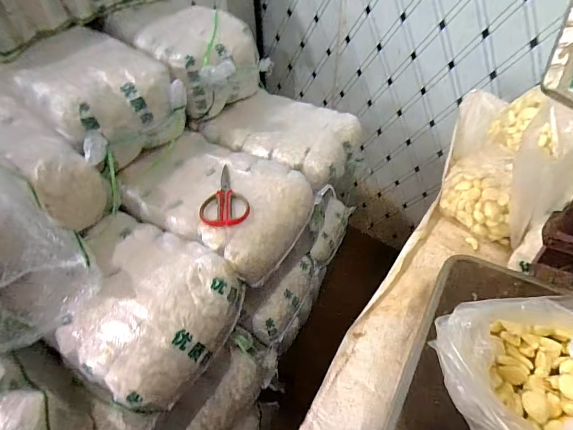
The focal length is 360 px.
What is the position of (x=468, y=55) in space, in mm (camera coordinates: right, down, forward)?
(504, -440, 1007)

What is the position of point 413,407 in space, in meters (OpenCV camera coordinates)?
(0.133, 0.202, 0.372)

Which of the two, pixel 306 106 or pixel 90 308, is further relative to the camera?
pixel 306 106

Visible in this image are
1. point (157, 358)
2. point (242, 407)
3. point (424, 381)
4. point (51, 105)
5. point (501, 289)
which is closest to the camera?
point (424, 381)

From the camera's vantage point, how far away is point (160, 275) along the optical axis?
0.62 m

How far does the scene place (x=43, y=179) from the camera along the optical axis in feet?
1.99

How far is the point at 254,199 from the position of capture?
71.6cm

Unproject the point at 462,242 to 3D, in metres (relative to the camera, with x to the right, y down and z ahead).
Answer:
(0.312, 0.048, 0.639)

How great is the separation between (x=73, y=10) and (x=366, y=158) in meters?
1.04

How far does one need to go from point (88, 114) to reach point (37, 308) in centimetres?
37.5

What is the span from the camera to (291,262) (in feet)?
3.34

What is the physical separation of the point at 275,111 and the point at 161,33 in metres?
0.35

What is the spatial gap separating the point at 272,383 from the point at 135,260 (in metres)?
0.59

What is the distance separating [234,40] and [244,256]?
0.57 metres

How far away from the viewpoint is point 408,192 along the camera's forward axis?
4.605ft

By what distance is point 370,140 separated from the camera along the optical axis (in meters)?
1.38

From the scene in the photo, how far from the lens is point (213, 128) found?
3.040 ft

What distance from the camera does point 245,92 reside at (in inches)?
38.67

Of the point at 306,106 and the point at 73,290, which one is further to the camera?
the point at 306,106

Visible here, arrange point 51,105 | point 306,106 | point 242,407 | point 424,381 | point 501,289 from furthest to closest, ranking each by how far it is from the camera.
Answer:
point 306,106 → point 242,407 → point 51,105 → point 501,289 → point 424,381

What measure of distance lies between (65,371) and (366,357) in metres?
0.54

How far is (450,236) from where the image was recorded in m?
0.65

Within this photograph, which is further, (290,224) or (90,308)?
(290,224)
